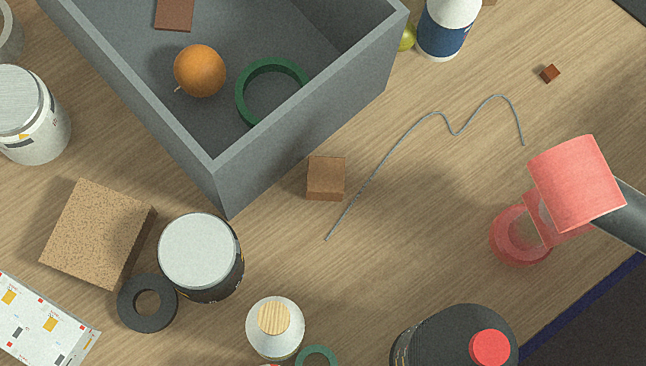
What's the distance to the bottle at pixel (275,328) from the camera position, in millimeters?
710 mm

What's the 3D distance the jar at pixel (201,257) to the block at pixel (325,178), in millimeters?
188 mm

Estimate the camera's range to the jar at pixel (201,257). (Unit: millimeters)
832 mm

Range to the block at pixel (325,178), in millimeters?
940 mm

